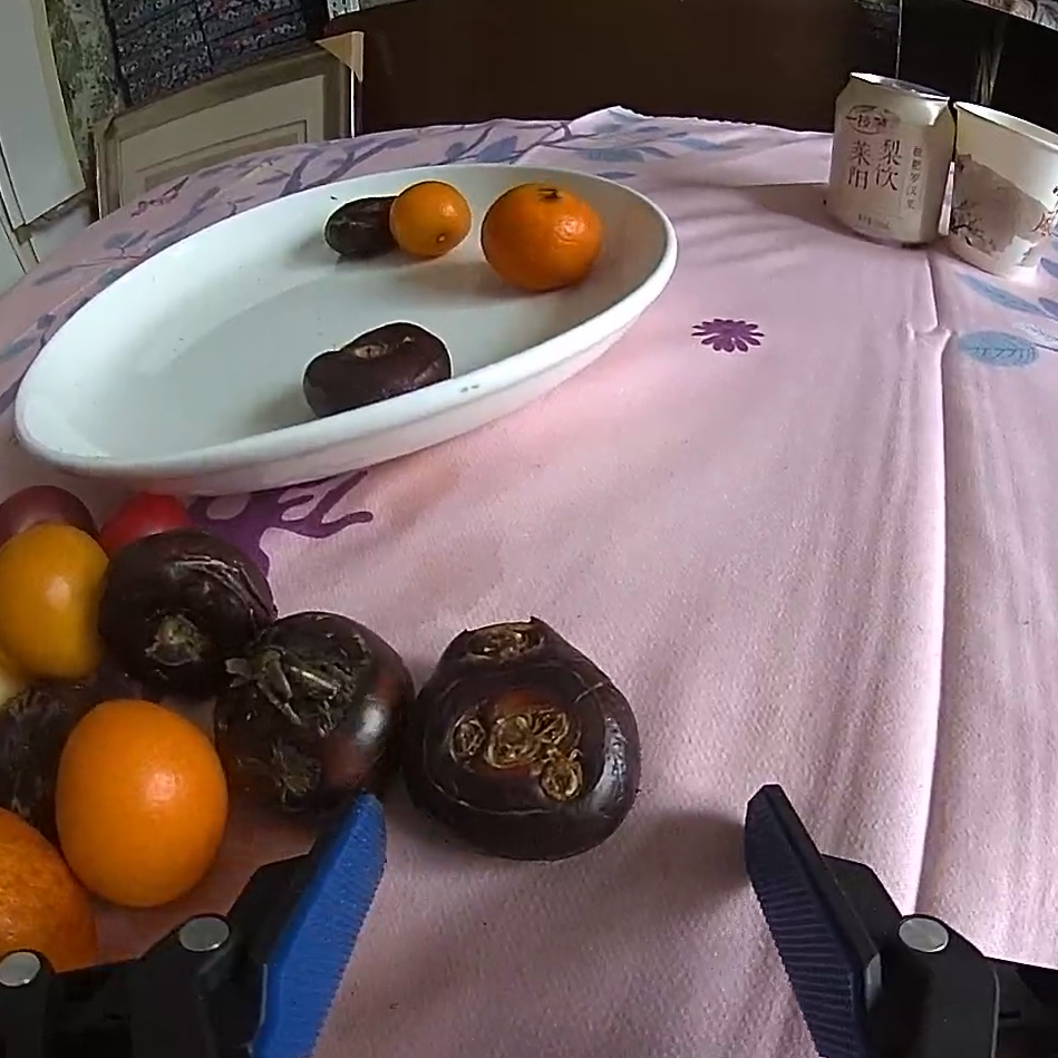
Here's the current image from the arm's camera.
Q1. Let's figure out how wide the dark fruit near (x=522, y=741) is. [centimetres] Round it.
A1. 4 centimetres

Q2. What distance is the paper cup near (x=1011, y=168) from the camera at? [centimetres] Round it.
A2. 22 centimetres

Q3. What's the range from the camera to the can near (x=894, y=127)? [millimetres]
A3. 241 millimetres

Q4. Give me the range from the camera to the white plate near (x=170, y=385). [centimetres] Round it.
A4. 22 centimetres

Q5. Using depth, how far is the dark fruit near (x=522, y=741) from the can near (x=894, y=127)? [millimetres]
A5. 335 millimetres

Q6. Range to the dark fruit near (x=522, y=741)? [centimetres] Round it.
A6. 12 centimetres

